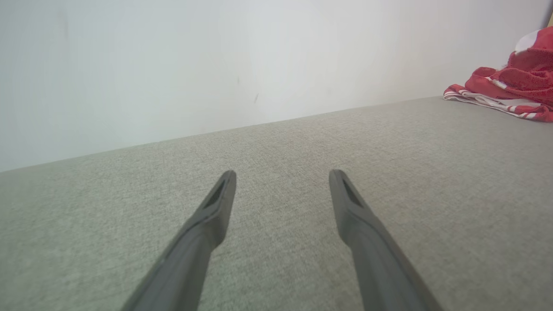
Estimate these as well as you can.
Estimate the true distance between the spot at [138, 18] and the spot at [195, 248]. 42.1 cm
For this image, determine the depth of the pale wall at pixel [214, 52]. 43.2 cm
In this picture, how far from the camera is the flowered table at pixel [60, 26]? Flowered table not visible
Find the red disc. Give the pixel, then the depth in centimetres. Can't see any red disc
